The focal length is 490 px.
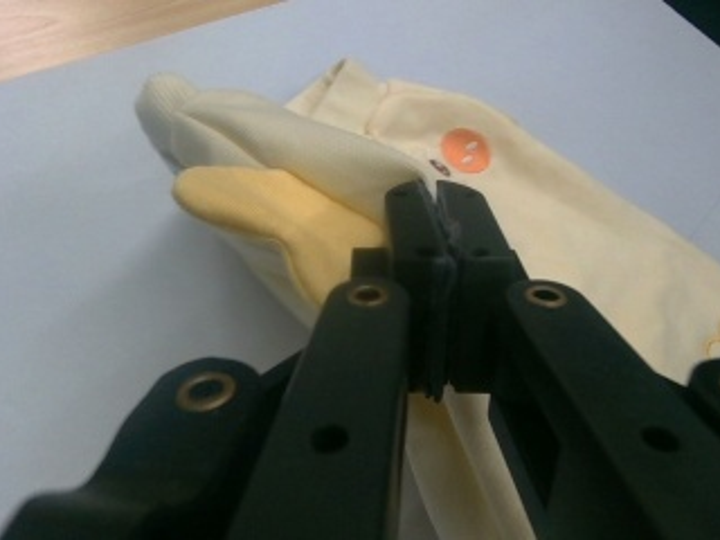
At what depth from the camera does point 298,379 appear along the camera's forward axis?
0.06 m

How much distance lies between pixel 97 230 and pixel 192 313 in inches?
2.27

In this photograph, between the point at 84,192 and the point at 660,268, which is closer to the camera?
the point at 84,192

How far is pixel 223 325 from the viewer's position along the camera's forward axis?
0.709 feet

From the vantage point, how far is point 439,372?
0.10 m

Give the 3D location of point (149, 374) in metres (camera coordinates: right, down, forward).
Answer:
(-0.083, 0.042, 0.199)

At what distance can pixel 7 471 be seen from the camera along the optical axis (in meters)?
0.17

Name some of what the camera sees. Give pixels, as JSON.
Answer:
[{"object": "yellow cloth", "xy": [291, 212]}]

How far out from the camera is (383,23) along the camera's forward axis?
350 mm

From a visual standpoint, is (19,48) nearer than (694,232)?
Yes

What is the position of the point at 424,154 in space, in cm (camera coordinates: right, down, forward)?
(3.7, -6.6, 27.8)

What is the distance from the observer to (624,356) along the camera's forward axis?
0.07 m

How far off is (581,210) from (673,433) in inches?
10.29

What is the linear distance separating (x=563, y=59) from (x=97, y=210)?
35.4 cm

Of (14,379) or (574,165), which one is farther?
(574,165)

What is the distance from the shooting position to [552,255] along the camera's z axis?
0.27 m

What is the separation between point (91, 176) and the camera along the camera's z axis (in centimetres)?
23.6

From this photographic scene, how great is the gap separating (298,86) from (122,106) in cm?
9.7
